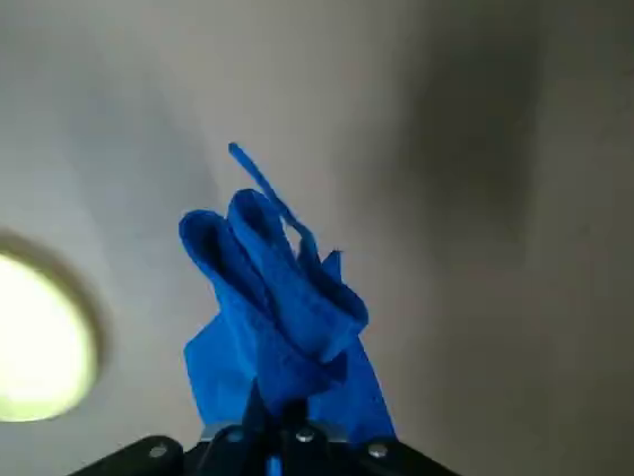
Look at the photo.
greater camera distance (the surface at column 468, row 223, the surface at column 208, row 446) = the surface at column 468, row 223
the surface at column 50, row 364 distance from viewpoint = 15.6 in
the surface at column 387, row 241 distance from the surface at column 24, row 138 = 11.5 in
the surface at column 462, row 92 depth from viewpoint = 12.0 in
